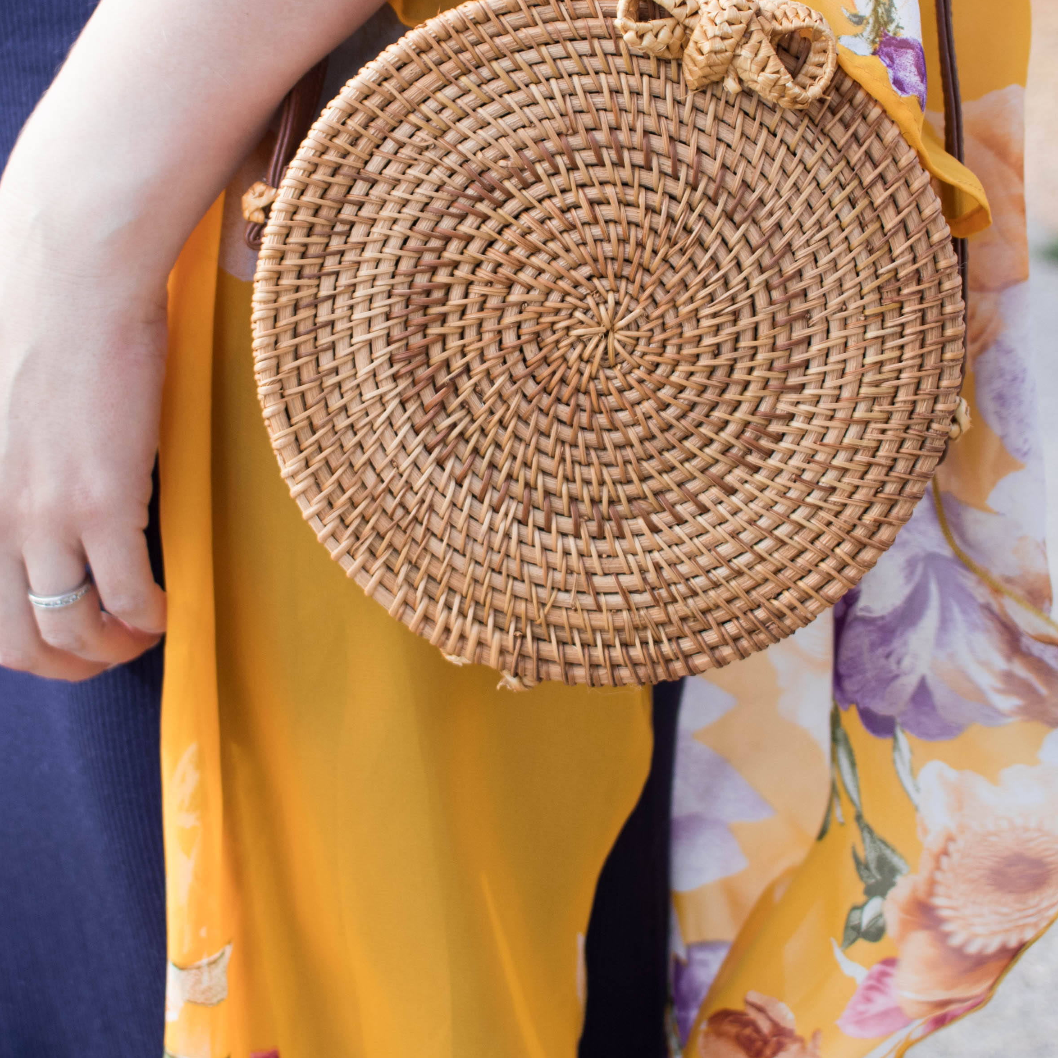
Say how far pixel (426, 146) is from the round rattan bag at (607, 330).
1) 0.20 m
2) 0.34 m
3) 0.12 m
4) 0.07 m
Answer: 4) 0.07 m
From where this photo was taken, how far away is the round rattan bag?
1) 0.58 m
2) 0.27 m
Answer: 1) 0.58 m
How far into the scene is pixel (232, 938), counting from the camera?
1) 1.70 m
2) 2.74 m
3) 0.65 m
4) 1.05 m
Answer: 3) 0.65 m
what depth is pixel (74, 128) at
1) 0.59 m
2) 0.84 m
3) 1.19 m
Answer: 1) 0.59 m
